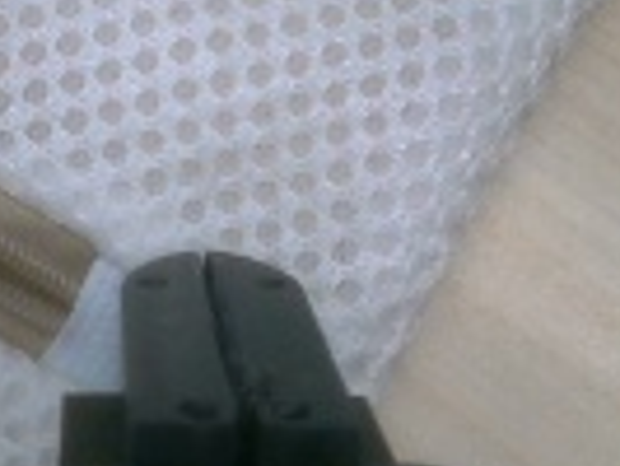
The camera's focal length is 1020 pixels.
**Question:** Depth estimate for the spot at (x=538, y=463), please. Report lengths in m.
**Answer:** 0.115 m

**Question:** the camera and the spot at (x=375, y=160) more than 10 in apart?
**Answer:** no

